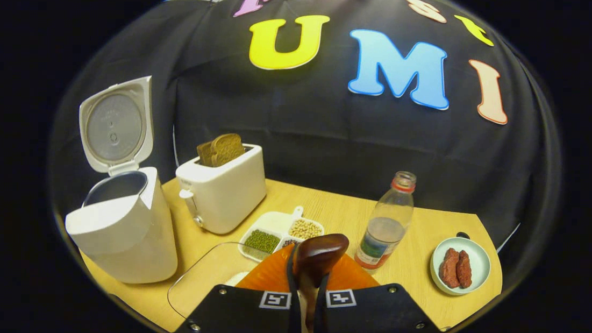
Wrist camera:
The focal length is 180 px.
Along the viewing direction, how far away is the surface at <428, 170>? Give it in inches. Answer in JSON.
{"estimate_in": 18.3}
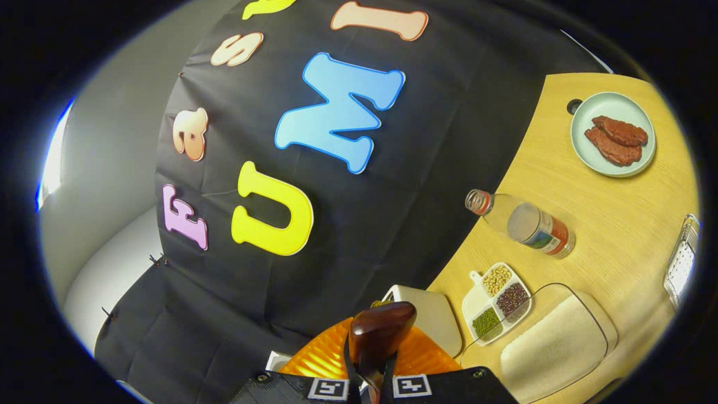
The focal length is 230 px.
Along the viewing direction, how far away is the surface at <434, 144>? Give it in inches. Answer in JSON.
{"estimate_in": 22.3}
